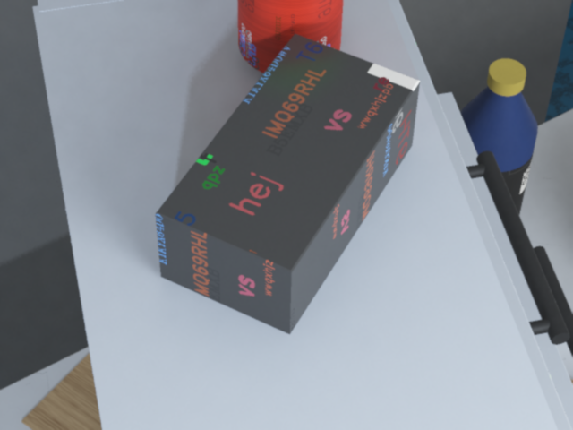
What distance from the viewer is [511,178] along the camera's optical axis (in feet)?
3.98

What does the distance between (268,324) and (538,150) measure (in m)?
0.73

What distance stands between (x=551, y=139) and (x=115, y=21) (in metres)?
0.65

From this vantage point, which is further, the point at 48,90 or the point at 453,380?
the point at 48,90

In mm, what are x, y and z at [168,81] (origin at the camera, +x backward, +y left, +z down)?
(-825, 68, -77)

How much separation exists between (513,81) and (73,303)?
0.68m

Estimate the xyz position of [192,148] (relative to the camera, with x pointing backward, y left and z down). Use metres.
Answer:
(-0.792, 0.052, -0.037)

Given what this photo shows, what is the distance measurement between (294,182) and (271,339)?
79 millimetres

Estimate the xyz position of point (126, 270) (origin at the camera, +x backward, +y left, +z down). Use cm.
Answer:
(-73.7, 8.2, 2.9)

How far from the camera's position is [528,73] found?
1.85 m

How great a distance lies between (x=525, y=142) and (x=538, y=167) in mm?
189

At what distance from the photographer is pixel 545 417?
2.247ft

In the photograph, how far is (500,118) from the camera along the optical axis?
1172 mm

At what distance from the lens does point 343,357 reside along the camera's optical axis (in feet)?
2.31

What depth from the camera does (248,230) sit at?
0.69 metres

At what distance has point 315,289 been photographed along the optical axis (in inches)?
28.52

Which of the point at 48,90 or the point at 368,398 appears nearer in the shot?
the point at 368,398

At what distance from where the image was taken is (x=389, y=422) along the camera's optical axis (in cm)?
68.2

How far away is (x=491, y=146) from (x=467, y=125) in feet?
0.09

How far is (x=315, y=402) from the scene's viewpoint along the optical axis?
689 millimetres
